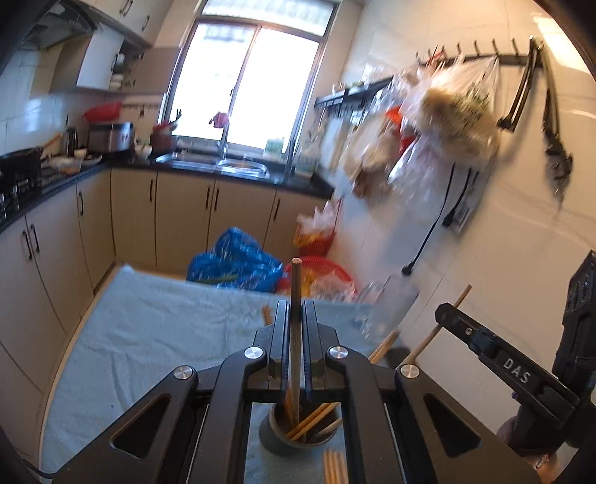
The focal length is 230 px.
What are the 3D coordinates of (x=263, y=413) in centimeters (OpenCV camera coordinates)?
(-4.9, 25.0, 27.8)

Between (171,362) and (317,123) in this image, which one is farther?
(317,123)

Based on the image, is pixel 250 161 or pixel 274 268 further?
pixel 250 161

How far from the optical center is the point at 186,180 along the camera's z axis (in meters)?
1.172

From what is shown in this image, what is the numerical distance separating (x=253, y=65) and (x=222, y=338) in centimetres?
192.7

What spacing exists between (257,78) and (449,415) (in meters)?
2.022

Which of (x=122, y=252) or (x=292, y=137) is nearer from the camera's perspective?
(x=122, y=252)

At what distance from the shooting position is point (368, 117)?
93.6 cm

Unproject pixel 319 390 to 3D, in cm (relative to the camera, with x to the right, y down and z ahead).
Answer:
(0.8, 4.7, 6.5)

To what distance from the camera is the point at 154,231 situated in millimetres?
1273

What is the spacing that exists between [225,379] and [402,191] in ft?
2.165

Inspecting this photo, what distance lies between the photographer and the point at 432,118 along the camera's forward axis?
0.395m

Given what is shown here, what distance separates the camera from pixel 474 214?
463mm

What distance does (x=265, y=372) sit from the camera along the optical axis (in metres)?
0.072

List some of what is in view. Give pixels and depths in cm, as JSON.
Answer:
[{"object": "worktop", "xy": [149, 335], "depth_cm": 32.7}]

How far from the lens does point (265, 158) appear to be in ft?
5.673

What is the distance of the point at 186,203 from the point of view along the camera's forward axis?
1.231 metres

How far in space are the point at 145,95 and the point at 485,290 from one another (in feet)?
7.369
